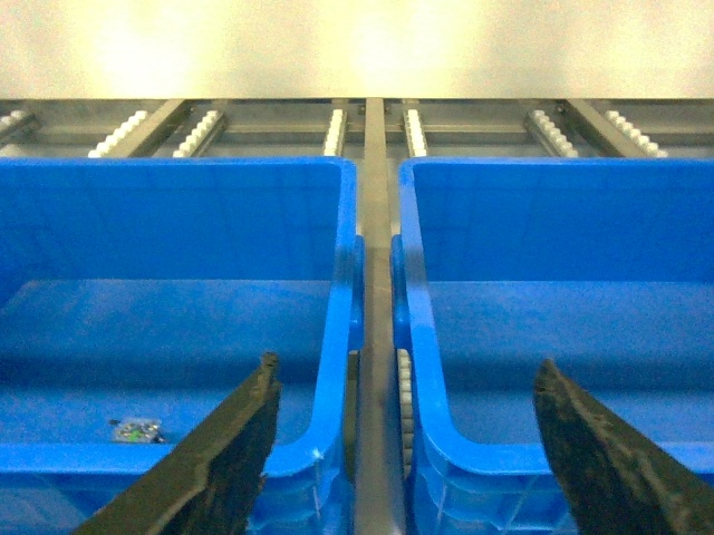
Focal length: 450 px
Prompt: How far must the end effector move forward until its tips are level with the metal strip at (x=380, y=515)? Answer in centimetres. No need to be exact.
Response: 12

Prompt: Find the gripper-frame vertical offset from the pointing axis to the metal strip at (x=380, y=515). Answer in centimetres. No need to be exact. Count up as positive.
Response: -24

